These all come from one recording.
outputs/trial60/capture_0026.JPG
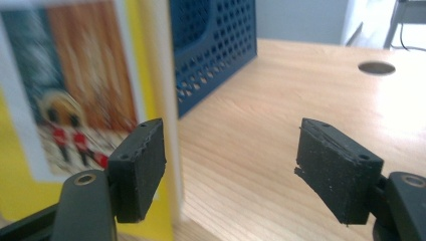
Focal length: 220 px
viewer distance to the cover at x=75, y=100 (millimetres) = 139
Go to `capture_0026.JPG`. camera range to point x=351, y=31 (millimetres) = 1870
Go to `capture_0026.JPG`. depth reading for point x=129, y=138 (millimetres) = 80
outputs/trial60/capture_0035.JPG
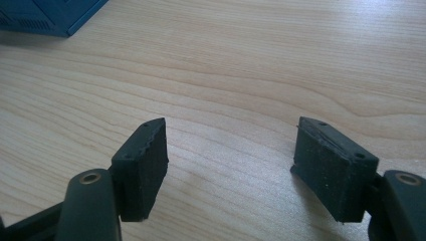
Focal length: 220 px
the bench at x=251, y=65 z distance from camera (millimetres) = 148
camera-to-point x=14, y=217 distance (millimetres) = 126
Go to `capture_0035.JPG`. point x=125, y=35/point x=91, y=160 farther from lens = point x=125, y=35
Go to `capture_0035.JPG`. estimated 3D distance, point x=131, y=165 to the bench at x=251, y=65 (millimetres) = 110
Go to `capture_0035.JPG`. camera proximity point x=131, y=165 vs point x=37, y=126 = point x=131, y=165
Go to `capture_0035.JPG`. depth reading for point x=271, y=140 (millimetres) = 116
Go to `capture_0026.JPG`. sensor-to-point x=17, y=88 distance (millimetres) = 138
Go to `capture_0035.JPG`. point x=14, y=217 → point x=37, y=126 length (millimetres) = 66
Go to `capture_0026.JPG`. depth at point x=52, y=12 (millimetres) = 122
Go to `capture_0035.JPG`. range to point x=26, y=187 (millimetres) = 135
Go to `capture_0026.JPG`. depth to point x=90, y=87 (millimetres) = 136
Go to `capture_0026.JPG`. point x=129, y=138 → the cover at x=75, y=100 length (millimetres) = 85
